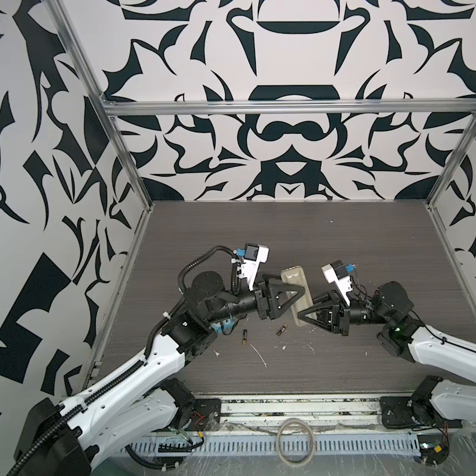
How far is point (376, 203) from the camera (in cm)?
125.6
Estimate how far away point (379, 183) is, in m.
1.214
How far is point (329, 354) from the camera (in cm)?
85.4
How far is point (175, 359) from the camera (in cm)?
51.6
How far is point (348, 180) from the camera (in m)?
1.209
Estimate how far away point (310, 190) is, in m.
1.235
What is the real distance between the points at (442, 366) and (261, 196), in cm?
89.3
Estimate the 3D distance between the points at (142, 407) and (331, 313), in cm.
41.1
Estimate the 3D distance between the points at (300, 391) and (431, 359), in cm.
36.7
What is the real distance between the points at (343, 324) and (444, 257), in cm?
65.7
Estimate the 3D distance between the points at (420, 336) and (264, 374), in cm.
43.1
